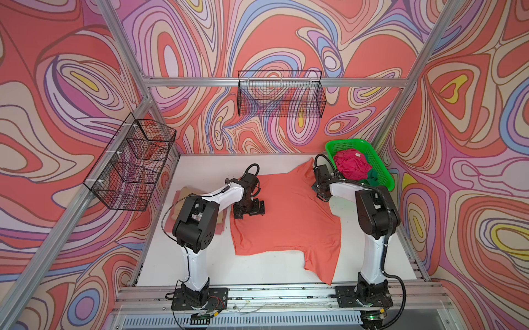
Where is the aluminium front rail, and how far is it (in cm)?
(405, 296), 70.4 cm
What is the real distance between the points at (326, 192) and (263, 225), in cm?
33.3
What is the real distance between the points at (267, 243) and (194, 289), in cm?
34.8
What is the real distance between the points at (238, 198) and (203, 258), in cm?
21.3
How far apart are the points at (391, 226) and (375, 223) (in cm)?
4.5
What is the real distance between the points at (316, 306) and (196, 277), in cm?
45.1
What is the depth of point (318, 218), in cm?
94.6
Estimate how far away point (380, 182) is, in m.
1.060
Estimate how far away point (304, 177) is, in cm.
111.4
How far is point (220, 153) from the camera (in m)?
1.266
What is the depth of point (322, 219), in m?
0.954
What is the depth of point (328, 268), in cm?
81.7
